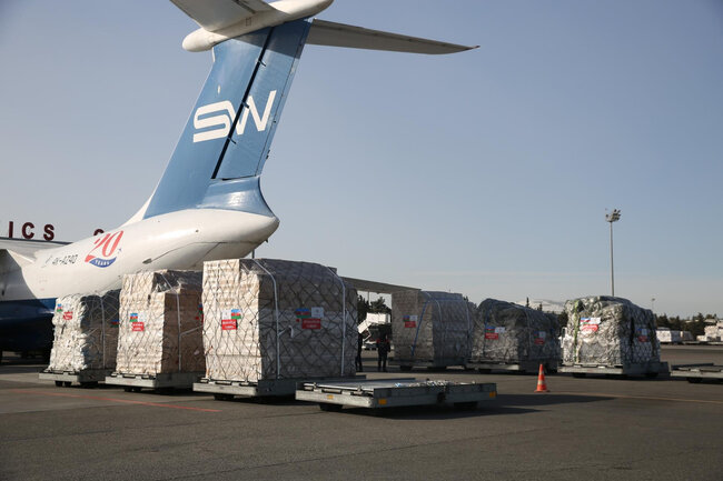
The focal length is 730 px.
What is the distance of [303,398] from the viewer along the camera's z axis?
11.6m

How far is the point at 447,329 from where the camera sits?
25.9 metres

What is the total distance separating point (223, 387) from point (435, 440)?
5.58 m

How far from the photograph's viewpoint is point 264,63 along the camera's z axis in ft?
64.0

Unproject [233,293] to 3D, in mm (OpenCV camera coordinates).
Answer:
(-2333, 969, 13281)

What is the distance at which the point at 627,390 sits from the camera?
1672 centimetres

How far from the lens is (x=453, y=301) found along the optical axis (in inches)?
1037

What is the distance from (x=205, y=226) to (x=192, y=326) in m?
4.43

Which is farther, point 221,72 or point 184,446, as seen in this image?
point 221,72

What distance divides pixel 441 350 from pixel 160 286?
12.6 m

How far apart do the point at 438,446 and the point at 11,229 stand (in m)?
38.7

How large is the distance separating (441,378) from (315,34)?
10074 millimetres

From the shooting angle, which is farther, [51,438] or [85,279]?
[85,279]

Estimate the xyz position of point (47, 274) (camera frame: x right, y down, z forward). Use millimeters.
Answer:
(-10867, 1192, 25297)

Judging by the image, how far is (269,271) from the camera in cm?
1325

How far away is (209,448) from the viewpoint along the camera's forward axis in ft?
26.8

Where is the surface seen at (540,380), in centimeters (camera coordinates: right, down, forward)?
(391, 307, 1603)

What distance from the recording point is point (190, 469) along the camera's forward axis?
23.0ft

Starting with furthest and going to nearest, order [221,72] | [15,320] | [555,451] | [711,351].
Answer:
[711,351] > [15,320] > [221,72] > [555,451]

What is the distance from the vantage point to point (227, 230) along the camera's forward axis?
18.7 metres

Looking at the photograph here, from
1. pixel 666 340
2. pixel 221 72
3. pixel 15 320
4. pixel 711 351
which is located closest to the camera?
pixel 221 72

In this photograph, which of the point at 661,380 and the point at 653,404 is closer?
the point at 653,404

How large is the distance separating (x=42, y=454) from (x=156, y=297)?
7.42 meters
